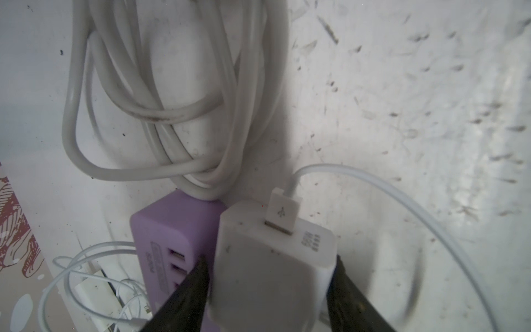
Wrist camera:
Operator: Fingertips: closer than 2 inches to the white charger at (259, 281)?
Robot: yep
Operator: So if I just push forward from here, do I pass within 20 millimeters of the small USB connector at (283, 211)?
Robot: nope
